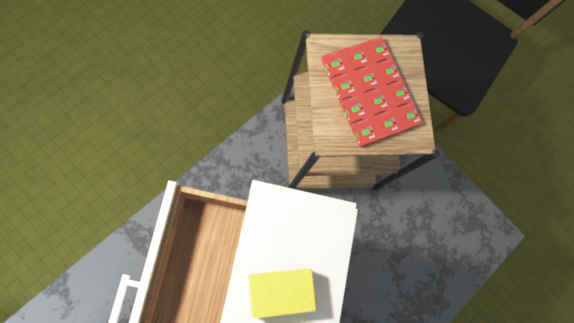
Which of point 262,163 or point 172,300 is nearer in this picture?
point 172,300

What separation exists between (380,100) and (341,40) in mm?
155

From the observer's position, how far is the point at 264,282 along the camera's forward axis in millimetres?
613

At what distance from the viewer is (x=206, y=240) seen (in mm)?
749

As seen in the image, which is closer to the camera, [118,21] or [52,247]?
[52,247]

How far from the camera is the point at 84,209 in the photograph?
70.44 inches

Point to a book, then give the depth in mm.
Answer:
(371, 91), 885 mm

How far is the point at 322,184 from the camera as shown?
4.033 feet

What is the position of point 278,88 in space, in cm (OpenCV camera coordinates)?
(-3.6, -32.8, 201.6)

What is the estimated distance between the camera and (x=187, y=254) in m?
0.74

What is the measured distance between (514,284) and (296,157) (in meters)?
1.31

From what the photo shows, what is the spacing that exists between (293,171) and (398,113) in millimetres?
419

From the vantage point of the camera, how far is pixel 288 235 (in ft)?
2.19

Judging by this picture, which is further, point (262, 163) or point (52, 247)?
point (52, 247)

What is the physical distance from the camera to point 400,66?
3.033 ft

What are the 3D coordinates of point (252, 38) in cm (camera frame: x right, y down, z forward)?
(-15.8, -56.9, 205.8)

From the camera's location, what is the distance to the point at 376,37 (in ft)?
3.06

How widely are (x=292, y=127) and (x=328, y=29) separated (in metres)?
1.03

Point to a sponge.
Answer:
(282,293)
